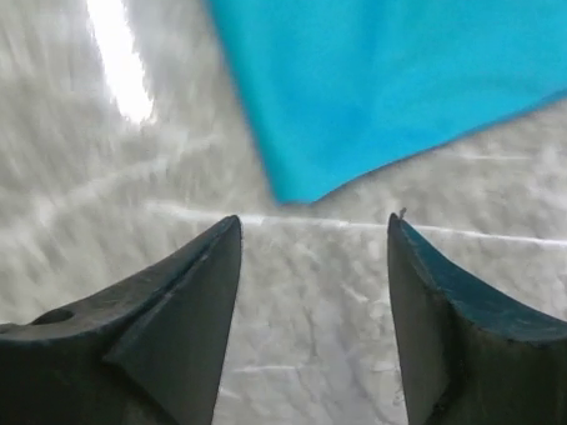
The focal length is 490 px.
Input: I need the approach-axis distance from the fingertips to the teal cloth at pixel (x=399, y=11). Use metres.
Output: 0.13 m along the approach axis.
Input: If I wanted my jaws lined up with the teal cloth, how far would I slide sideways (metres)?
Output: That's 0.04 m to the right.
